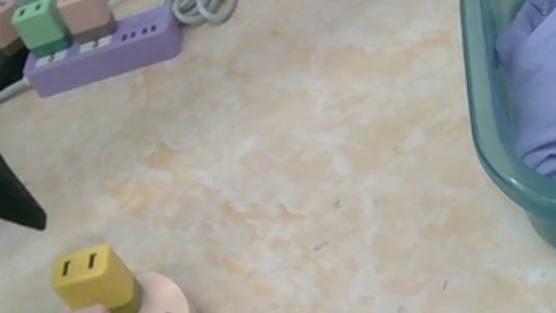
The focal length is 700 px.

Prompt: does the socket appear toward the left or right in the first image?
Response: Left

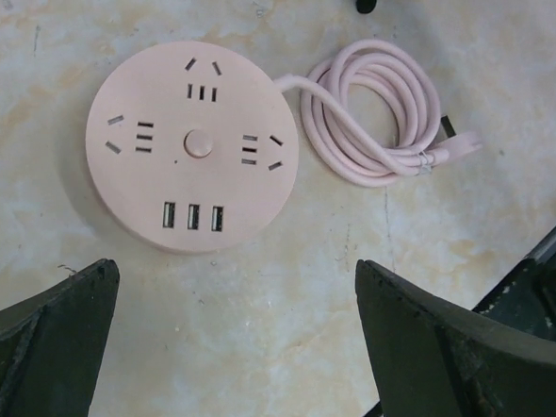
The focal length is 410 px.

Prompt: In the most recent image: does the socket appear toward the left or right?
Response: Left

